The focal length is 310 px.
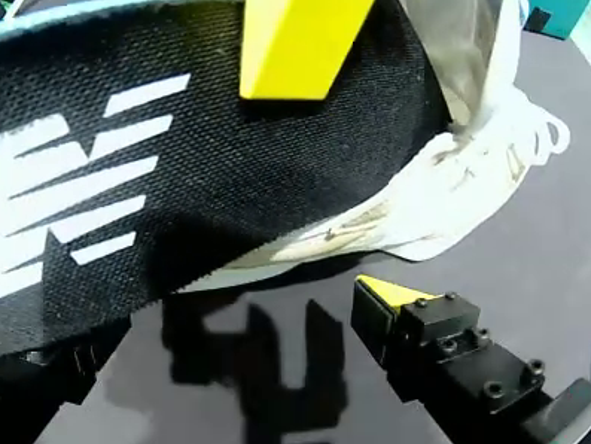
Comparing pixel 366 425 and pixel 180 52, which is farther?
pixel 366 425

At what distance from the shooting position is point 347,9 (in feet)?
0.149

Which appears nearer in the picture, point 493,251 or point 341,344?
point 341,344

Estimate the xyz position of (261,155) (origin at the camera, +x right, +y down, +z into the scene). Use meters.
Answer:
(-0.007, -0.014, 0.064)

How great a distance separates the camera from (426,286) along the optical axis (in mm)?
188

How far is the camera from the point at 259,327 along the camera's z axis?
171 millimetres

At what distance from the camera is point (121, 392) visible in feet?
0.483

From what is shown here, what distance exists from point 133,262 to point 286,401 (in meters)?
0.142

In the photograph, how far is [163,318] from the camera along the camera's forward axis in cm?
16.5

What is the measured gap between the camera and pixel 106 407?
0.142 metres

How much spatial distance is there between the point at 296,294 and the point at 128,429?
0.134m

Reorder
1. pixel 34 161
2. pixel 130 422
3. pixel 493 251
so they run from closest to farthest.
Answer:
pixel 34 161 → pixel 130 422 → pixel 493 251

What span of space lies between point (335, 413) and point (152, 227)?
0.530 feet

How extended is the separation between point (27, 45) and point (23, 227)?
0.030 meters

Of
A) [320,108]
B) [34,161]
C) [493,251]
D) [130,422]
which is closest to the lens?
[34,161]

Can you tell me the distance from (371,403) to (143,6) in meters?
0.203

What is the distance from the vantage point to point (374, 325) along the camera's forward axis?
0.095 m

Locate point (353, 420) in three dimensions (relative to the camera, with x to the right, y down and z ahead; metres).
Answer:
(0.039, 0.119, 0.159)

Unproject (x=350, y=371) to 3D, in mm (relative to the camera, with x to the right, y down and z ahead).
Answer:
(35, 88, 168)

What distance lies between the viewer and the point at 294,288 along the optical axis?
180 millimetres

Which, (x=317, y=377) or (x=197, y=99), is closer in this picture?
(x=197, y=99)

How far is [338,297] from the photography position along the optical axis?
0.594ft

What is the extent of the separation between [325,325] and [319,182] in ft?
0.388
